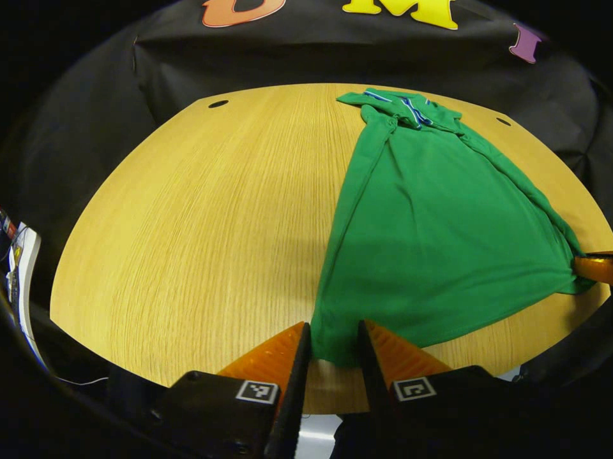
the spot at pixel x=291, y=338 distance to camera - 3.9 inches
more distant of the spot at pixel x=334, y=338 / the spot at pixel x=415, y=122 - the spot at pixel x=415, y=122
est. distance the spot at pixel x=198, y=325 to the spot at pixel x=334, y=338 - 3.9 inches
distance from the spot at pixel x=358, y=110 to the spot at pixel x=347, y=350 - 15.0 inches
the spot at pixel x=198, y=325 range from camera - 4.7 inches
the spot at pixel x=347, y=350 depth from viewpoint - 4.2 inches
